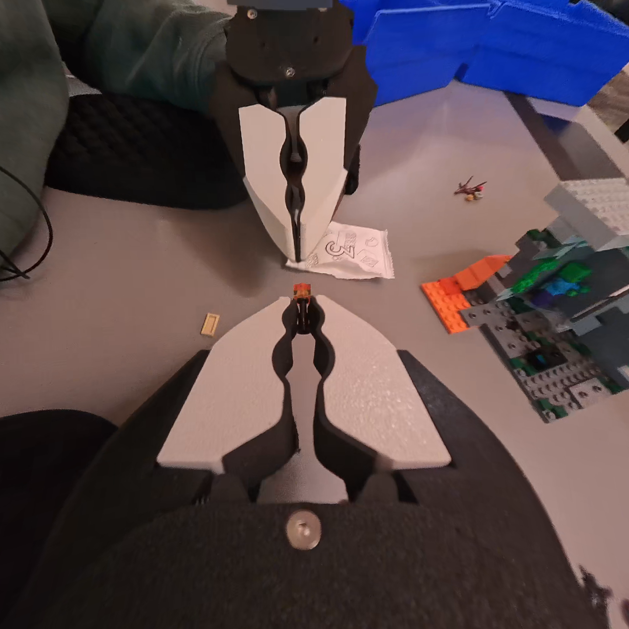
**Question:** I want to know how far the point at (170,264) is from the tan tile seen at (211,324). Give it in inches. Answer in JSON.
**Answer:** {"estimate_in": 2.4}

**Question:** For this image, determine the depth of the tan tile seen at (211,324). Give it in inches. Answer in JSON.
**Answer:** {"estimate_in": 7.8}

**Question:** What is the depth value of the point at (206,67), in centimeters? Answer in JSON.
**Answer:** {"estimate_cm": 25.0}

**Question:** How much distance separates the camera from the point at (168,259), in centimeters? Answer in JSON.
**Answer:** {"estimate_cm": 21.9}

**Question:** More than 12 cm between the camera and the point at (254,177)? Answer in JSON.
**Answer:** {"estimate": true}

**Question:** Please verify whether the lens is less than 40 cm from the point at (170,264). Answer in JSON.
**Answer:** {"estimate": true}

